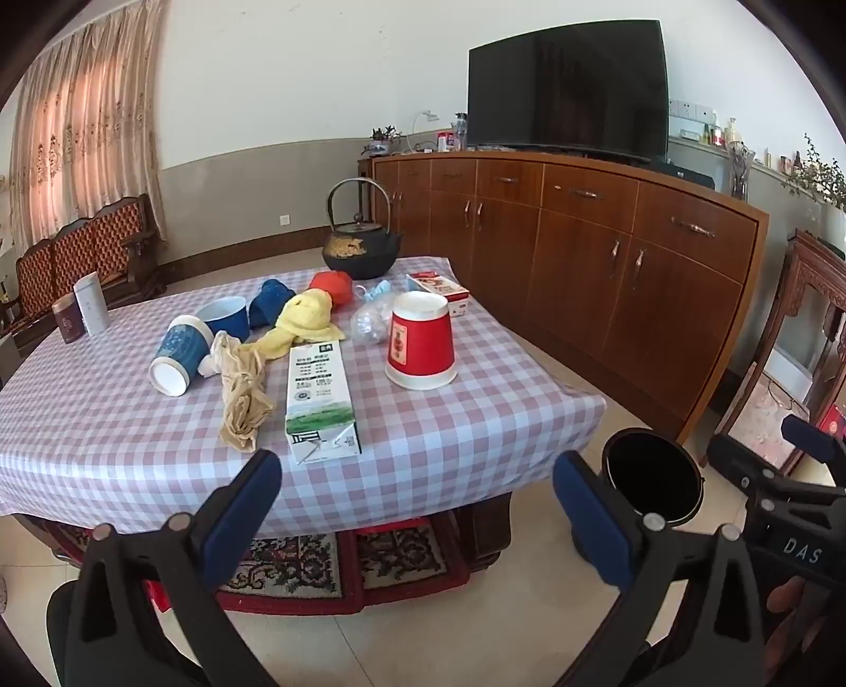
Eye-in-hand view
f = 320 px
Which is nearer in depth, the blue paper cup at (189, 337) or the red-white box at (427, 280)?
the blue paper cup

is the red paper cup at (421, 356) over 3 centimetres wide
yep

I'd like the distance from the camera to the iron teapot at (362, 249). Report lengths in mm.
536 millimetres

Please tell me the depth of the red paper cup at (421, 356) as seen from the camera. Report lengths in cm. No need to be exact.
30 centimetres

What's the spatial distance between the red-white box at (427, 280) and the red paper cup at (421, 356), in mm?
223 millimetres

